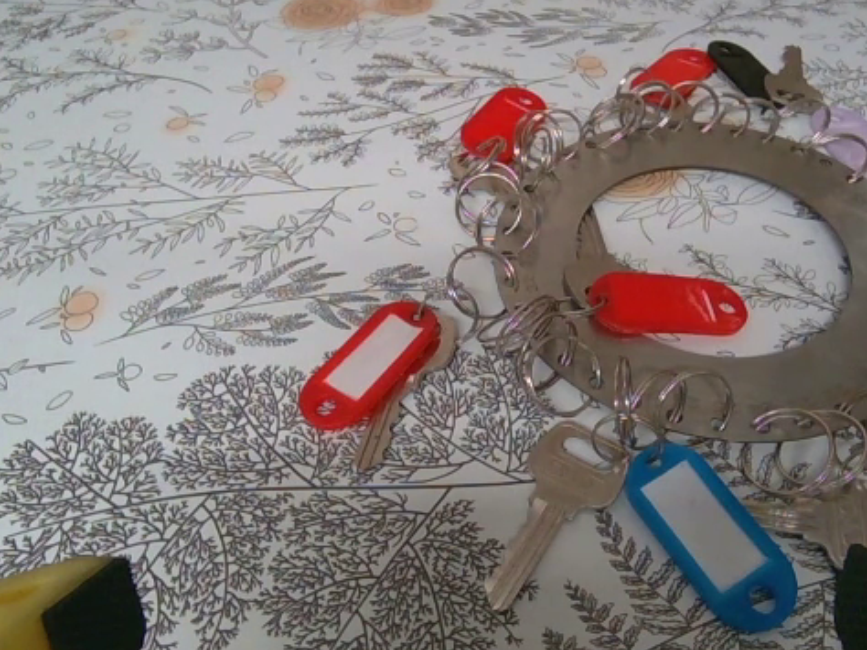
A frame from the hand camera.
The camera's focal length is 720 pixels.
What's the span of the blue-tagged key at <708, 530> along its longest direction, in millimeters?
50
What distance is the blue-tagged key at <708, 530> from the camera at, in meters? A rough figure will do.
0.17
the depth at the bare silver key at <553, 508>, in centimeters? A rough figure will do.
18
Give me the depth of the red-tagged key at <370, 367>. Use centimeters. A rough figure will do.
20
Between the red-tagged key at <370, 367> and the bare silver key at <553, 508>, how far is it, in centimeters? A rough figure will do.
7
